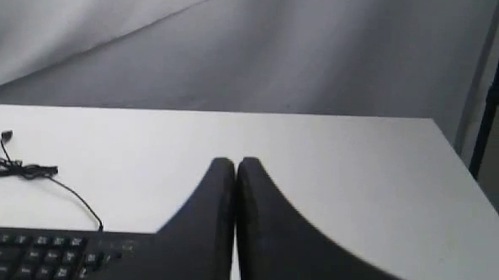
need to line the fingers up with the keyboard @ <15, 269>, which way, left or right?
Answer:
Left
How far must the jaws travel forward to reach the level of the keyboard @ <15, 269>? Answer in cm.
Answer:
~24.2 centimeters
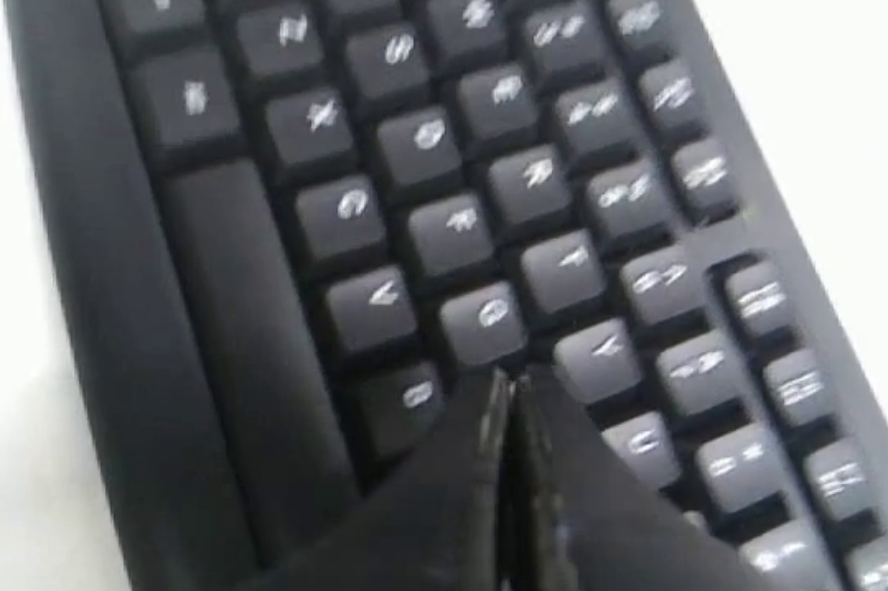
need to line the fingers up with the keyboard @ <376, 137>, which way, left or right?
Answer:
Left
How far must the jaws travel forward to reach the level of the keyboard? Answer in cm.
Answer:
~5.5 centimeters
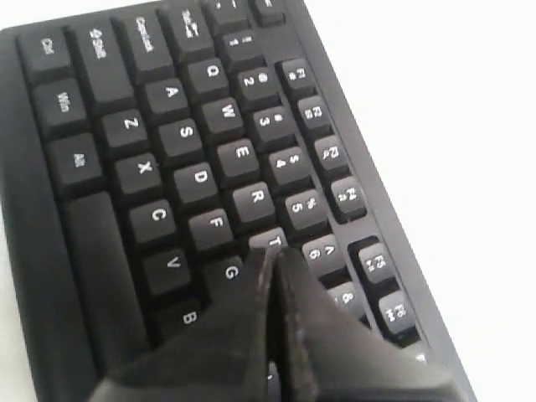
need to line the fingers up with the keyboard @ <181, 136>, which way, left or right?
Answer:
Left
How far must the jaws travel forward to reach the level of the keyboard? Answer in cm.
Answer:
~5.8 centimeters
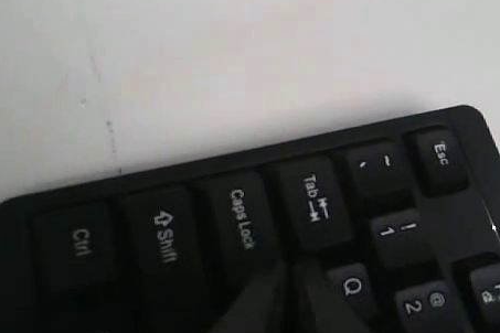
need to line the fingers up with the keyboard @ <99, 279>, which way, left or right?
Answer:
Left
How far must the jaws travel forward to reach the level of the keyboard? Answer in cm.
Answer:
~0.7 centimeters
